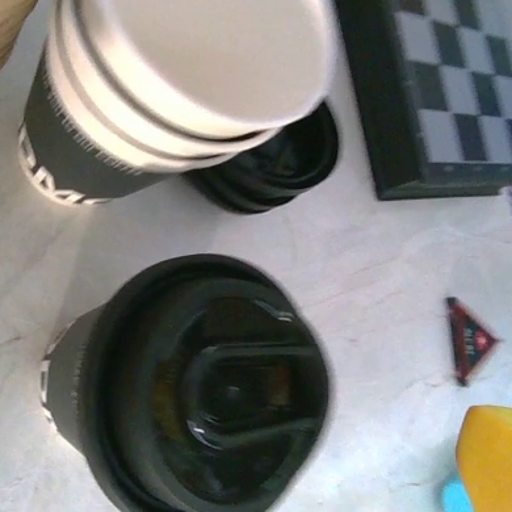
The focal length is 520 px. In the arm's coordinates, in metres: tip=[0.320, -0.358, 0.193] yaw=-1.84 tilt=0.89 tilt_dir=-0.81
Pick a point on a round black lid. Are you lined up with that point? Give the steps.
Round black lid: at (221, 395)
Going straight down, the gripper lands at: (75, 418)
Error right in the image ~ 0.041 m
Error up in the image ~ 0.005 m
Image right, in the arm's axes = (cos(yaw), sin(yaw)) = (cos(-1.84), sin(-1.84)) = (-0.266, -0.964)
Image up, in the arm's axes = (-sin(yaw), cos(yaw)) = (0.964, -0.266)
Move = error right * image right + error up * image up = 0.041 * (-0.266, -0.964) + 0.005 * (0.964, -0.266) = (-0.006, -0.041) m
Goal = tip + move = (0.320, -0.358) + (-0.006, -0.041) = (0.314, -0.399) m
Distance to move = sqrt((-0.006)**2 + (-0.041)**2) = 0.041 m
Lined up (within 0.02 m)? 0.041 >= 0.02, so no
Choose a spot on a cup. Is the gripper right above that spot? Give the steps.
Cup: at (185, 386)
Going straight down, the gripper lands at: (75, 418)
Error right in the image ~ 0.027 m
Error up in the image ~ 0.008 m
Image right, in the arm's axes = (cos(yaw), sin(yaw)) = (cos(-1.84), sin(-1.84)) = (-0.266, -0.964)
Image up, in the arm's axes = (-sin(yaw), cos(yaw)) = (0.964, -0.266)
Move = error right * image right + error up * image up = 0.027 * (-0.266, -0.964) + 0.008 * (0.964, -0.266) = (0.001, -0.028) m
Goal = tip + move = (0.320, -0.358) + (0.001, -0.028) = (0.321, -0.386) m
Distance to move = sqrt(0.001**2 + (-0.028)**2) = 0.028 m
Lined up (within 0.02 m)? 0.028 >= 0.02, so no
